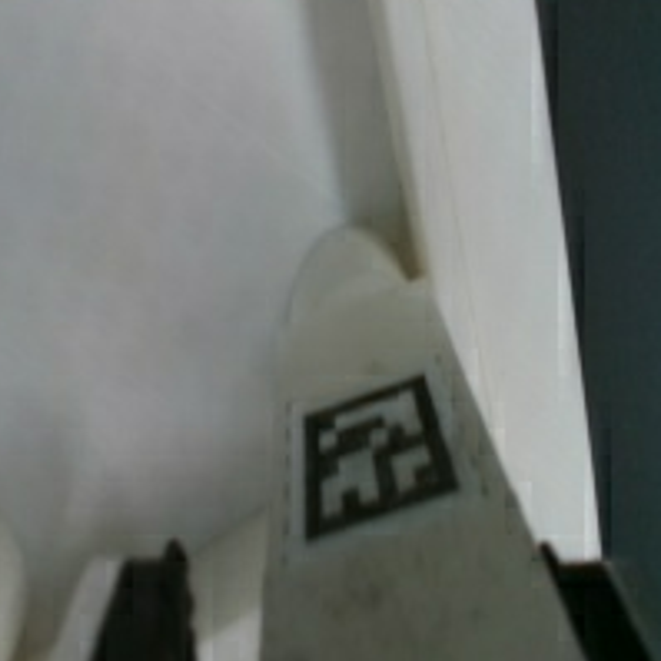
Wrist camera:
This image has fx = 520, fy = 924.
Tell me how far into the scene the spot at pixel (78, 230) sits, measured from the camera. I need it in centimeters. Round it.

From the viewpoint of this photo, the spot at pixel (78, 230) is 13 cm away.

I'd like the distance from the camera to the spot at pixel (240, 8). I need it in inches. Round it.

Relative to the camera, the spot at pixel (240, 8) sits at a depth of 5 in.

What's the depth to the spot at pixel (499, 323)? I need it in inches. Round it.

Along the camera's viewing axis, the spot at pixel (499, 323) is 5 in out.

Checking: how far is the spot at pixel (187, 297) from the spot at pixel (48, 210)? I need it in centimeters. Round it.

From the spot at pixel (187, 297) to the spot at pixel (48, 210) it is 4 cm.

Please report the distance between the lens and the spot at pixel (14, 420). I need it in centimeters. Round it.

In this image, the depth of the spot at pixel (14, 420) is roughly 14 cm.

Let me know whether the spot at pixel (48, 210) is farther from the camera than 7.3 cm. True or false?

true

